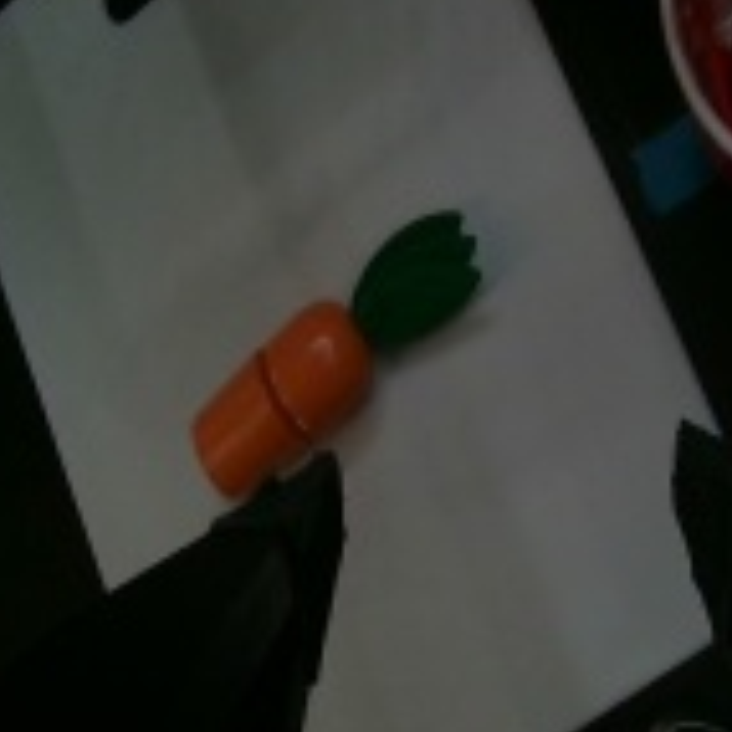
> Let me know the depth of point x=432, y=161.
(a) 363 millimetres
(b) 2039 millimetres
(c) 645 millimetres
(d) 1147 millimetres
a
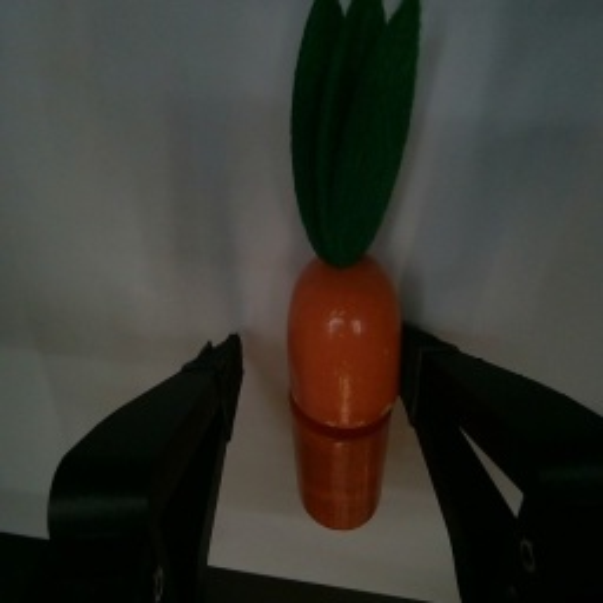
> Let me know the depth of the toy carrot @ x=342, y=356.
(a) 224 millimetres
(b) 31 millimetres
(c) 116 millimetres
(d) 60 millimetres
c
